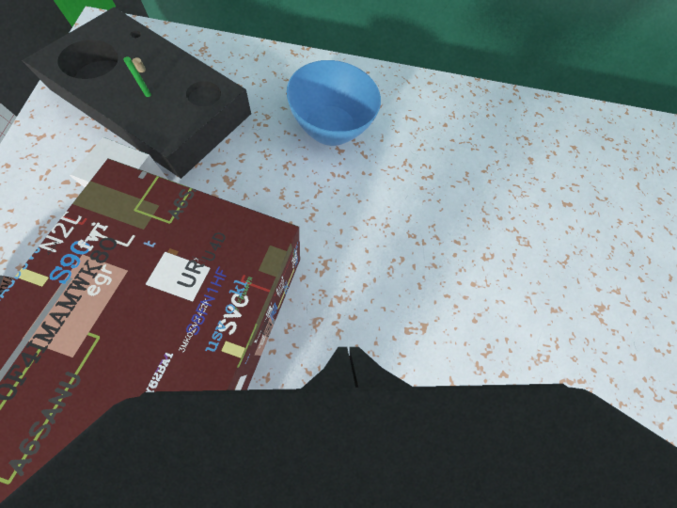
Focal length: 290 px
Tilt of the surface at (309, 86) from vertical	26 deg
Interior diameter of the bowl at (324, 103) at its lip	9.4 centimeters
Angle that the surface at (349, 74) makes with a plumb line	17 deg
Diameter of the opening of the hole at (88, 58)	5.4 centimeters
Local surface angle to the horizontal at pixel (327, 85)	62 deg
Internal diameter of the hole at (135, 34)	1.1 centimeters
